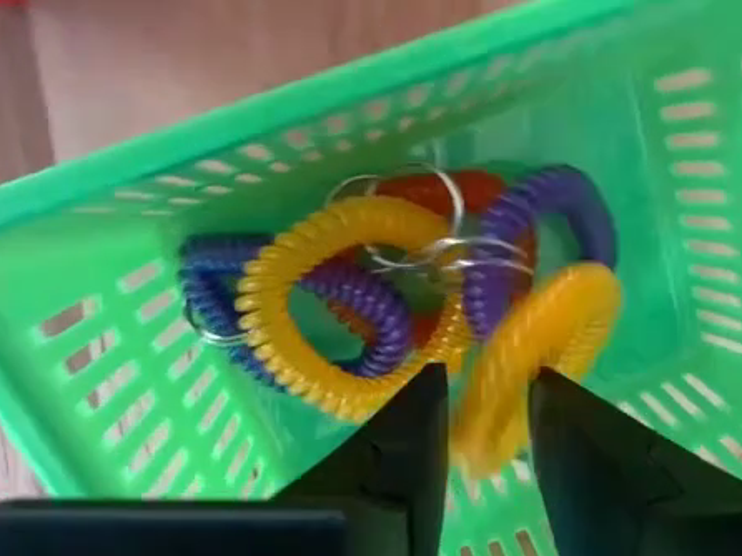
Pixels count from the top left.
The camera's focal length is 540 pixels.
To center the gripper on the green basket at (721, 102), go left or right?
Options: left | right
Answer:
right
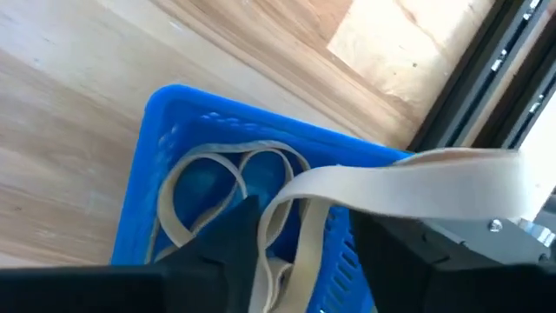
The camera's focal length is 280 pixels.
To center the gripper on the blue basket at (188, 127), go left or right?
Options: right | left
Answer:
left
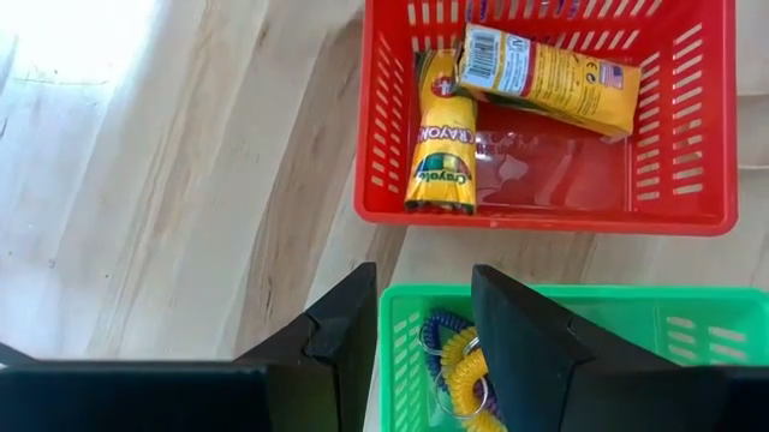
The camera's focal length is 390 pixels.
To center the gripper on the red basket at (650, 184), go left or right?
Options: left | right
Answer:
right
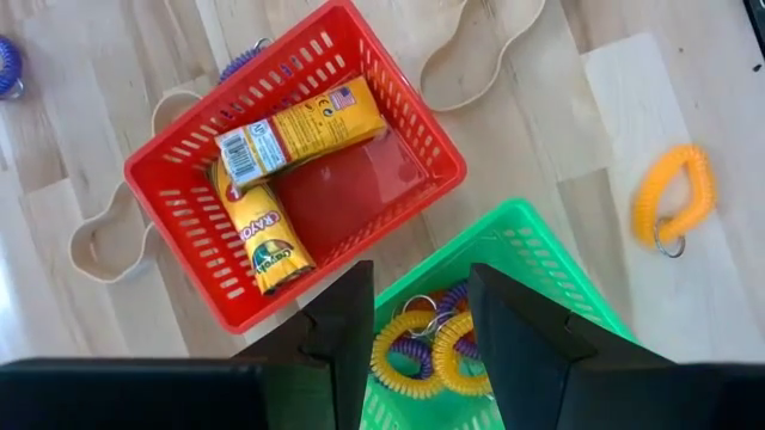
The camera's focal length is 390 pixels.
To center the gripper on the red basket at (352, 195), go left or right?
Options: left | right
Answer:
left
